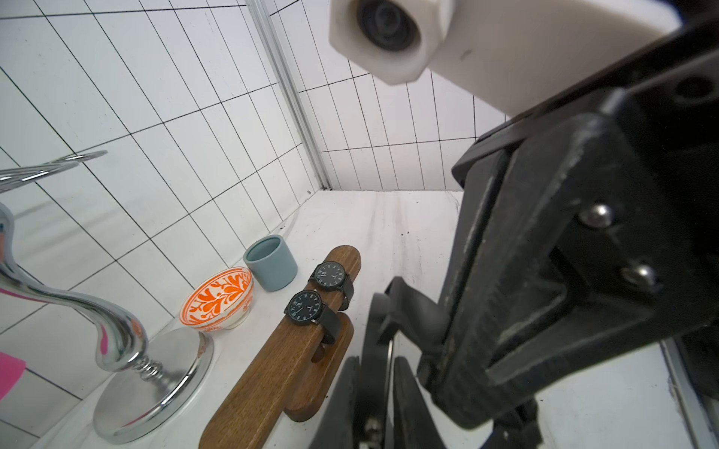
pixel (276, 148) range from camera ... 0.707 m.
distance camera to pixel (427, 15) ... 0.065 m.
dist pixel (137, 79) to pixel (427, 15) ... 0.610 m.
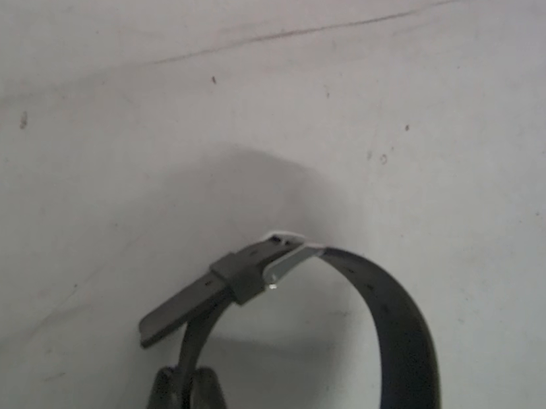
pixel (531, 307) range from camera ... 0.167 m.
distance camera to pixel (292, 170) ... 0.124 m.
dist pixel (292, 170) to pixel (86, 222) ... 0.056 m.
